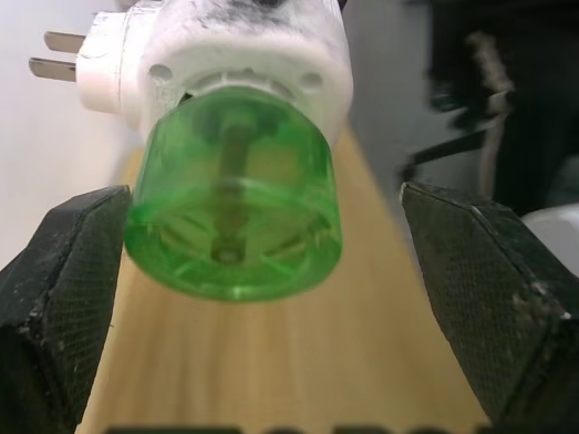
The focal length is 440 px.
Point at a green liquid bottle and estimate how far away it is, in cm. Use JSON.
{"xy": [234, 220], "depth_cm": 8.9}
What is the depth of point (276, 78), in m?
0.101
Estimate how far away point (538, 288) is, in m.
0.061
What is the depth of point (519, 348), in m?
0.064
